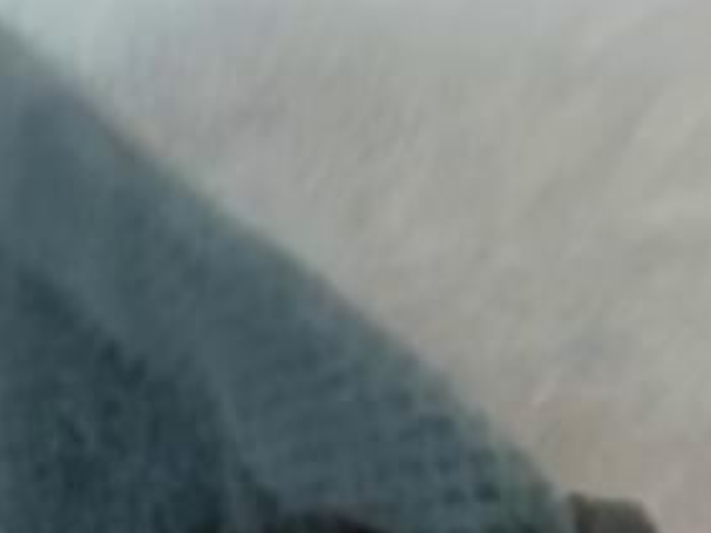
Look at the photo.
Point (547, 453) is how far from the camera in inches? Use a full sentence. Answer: Point (547, 453) is at a depth of 13 inches.
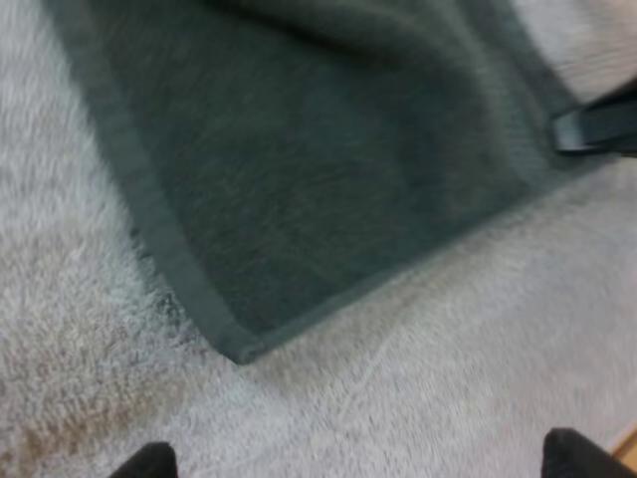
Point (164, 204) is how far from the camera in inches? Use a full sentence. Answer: Point (164, 204) is at a depth of 8 inches.
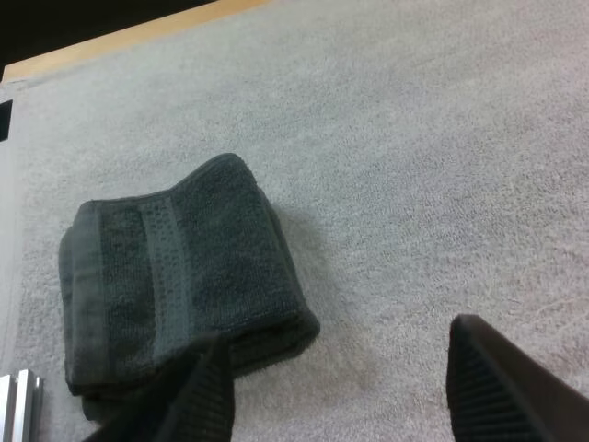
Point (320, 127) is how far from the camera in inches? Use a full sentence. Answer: Point (320, 127) is at a depth of 19 inches.
